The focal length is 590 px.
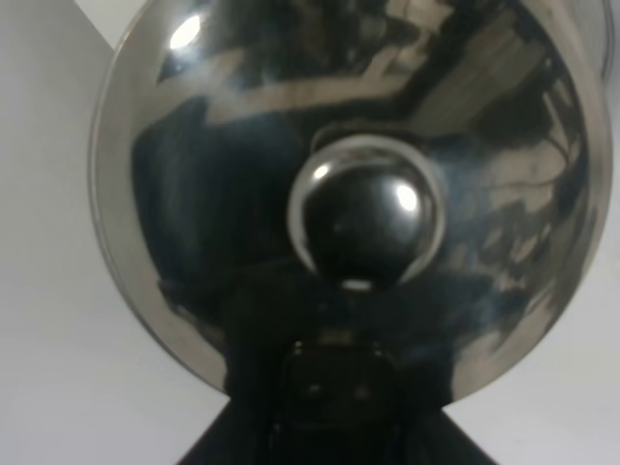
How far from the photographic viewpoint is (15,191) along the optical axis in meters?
0.396

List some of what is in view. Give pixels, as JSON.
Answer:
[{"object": "stainless steel teapot", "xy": [292, 127]}]

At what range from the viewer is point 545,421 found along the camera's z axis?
35.1 cm

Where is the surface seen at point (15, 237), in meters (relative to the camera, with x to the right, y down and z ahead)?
(-0.201, 0.001, 0.398)

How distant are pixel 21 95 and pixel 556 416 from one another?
15.33 inches

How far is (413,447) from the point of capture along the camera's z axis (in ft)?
0.294

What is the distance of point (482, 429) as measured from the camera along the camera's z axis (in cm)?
39.8

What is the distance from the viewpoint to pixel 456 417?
406mm

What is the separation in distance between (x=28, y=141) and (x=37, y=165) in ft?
0.053

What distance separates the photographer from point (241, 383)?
0.348 feet

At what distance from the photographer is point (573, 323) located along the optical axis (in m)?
0.285

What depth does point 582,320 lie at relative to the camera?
28.0 centimetres

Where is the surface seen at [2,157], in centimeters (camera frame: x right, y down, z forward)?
(-20.8, -5.3, 39.4)
